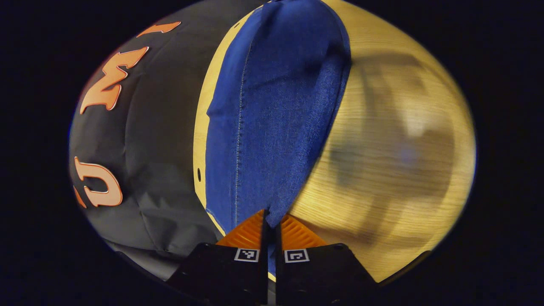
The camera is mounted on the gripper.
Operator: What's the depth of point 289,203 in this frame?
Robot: The camera is 11.9 cm from point 289,203.
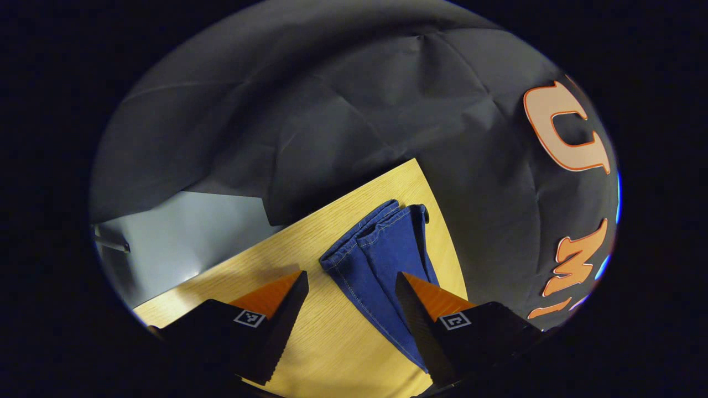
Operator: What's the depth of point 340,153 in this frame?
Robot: The camera is 59.3 cm from point 340,153.
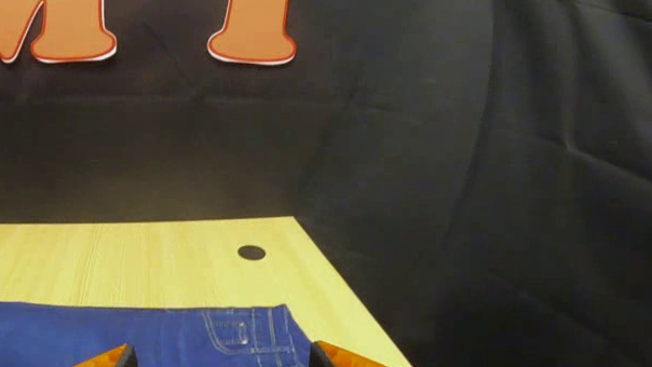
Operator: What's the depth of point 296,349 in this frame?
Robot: The camera is 40.0 cm from point 296,349.
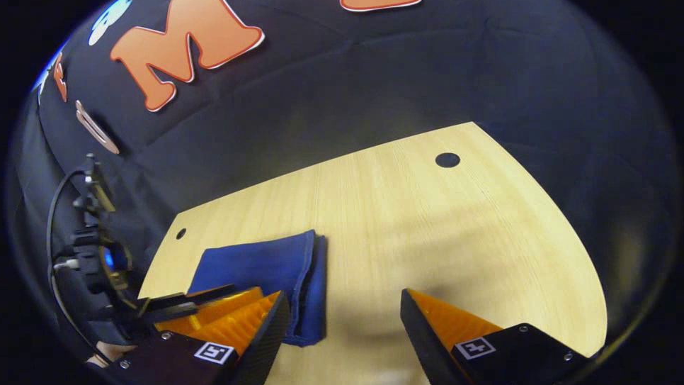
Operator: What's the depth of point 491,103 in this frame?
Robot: The camera is 45.8 cm from point 491,103.
